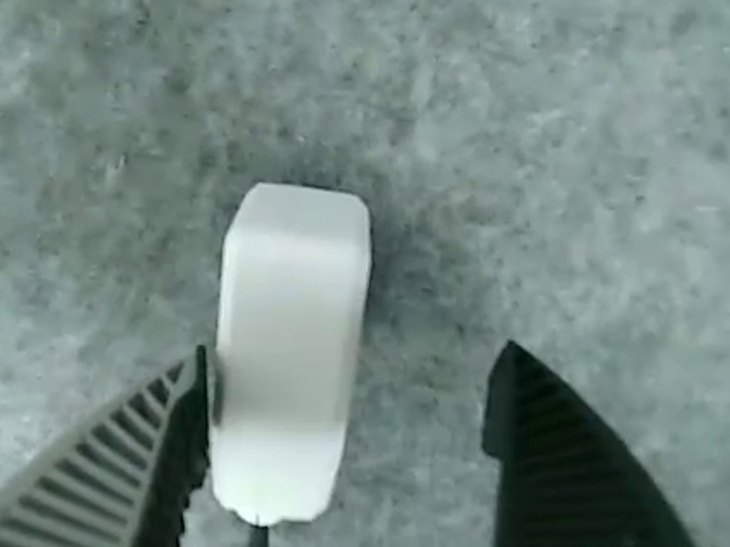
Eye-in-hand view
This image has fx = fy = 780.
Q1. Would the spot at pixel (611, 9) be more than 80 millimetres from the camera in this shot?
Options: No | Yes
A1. Yes

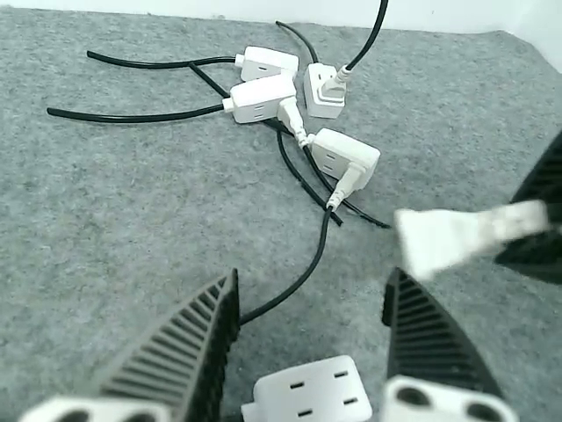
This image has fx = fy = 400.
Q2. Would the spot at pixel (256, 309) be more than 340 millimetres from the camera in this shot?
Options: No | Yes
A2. No

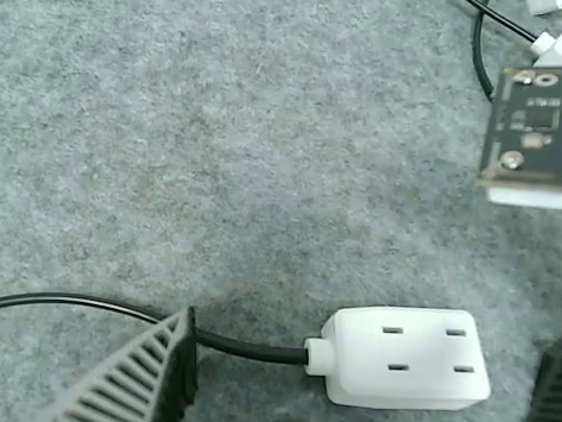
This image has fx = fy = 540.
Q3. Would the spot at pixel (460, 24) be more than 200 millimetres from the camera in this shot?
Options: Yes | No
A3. Yes

